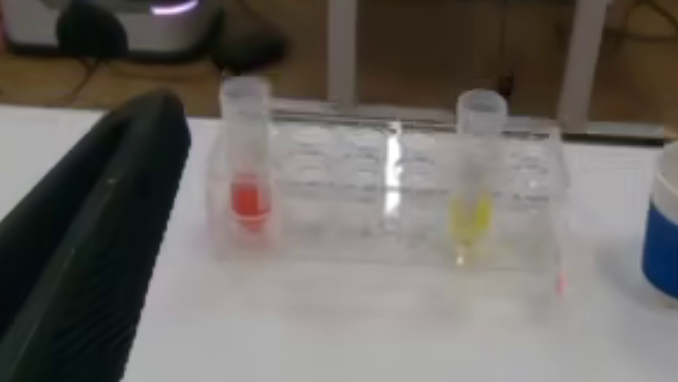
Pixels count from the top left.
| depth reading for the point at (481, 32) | 2.52 m |
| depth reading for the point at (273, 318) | 0.50 m |
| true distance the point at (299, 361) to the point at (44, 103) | 1.85 m |
